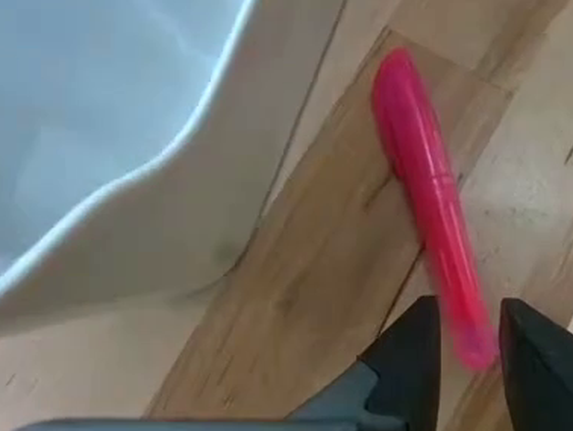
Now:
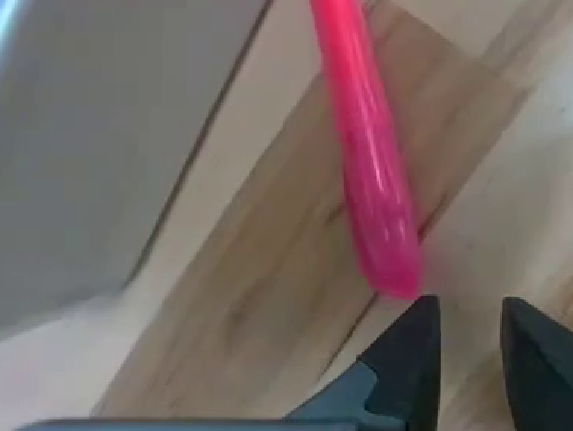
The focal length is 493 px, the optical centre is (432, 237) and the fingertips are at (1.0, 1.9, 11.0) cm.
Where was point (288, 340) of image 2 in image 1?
[335, 323]
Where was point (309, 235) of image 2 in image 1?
[348, 223]
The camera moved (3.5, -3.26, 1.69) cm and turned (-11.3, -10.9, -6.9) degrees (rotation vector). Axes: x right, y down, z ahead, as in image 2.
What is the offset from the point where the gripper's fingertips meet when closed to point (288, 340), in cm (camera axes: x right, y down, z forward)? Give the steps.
Same point in image 1: (335, 323)
Lens distortion: small
With the camera's turn undone = (335, 323) rotated by (11.3, 10.9, 6.9) degrees = (427, 218)
Shift in x = 427 − 288 = 139 px
Pixels from centre = 427 − 432 = -5 px
Depth = (focal length × move right − pixels from centre × move ahead) ÷ shift = (493 × 3.5 − (-5) × 1.69) ÷ 139 = (1725.5 − (-8.45)) ÷ 139 = 1733.95 ÷ 139 = 12.5 cm
Right of the camera = (x − centre x) × depth ÷ focal length = (288 − 432) × 12.5 ÷ 493 = -3.7 cm
Down from the camera = (y − centre y) × depth ÷ focal length = (340 − 237) × 12.5 ÷ 493 = 2.6 cm
Offset = (right, down, depth) − fingertips = (-3.7, 2.6, 12.5) − (1.0, 1.9, 11.0) = (-4.7, 0.7, 1.5) cm
If I closed now, would that point be between the fingertips? maybe
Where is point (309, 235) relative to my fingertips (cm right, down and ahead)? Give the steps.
Same point in image 1: (348, 223)
Lens distortion: small
With the camera's turn undone = (348, 223) rotated by (11.3, 10.9, 6.9) degrees = (450, 120)
Shift in x = 450 − 309 = 141 px
Pixels from centre = 450 − 432 = 18 px
Depth = (focal length × move right − pixels from centre × move ahead) ÷ shift = (493 × 3.5 − 18 × 1.69) ÷ 141 = (1725.5 − 30.42) ÷ 141 = 1695.08 ÷ 141 = 12.0 cm
Right of the camera = (x − centre x) × depth ÷ focal length = (309 − 432) × 12.0 ÷ 493 = -3.0 cm
Down from the camera = (y − centre y) × depth ÷ focal length = (235 − 237) × 12.0 ÷ 493 = 0.0 cm
Offset = (right, down, depth) − fingertips = (-3.0, 0.0, 12.0) − (1.0, 1.9, 11.0) = (-4.0, -1.9, 1.0) cm
If I closed now, would that point be between the fingertips? no
